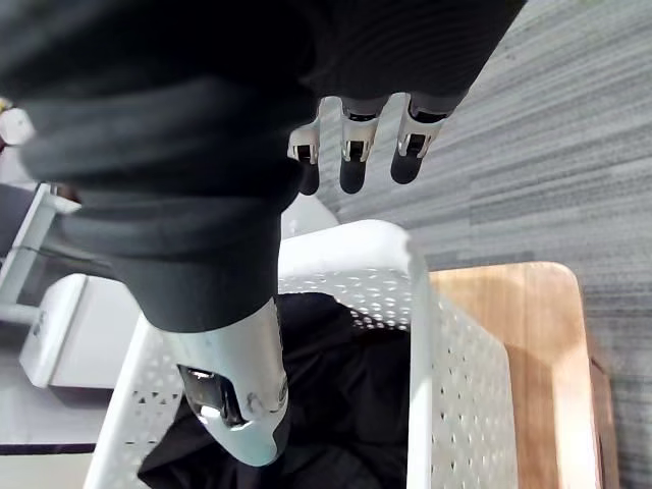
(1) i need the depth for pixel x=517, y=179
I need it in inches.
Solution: About 26.9 inches from the camera.
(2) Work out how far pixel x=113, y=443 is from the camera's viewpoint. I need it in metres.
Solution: 0.225 metres.
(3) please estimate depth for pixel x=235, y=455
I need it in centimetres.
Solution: Looks like 8.7 centimetres.
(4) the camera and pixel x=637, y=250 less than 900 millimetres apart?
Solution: yes
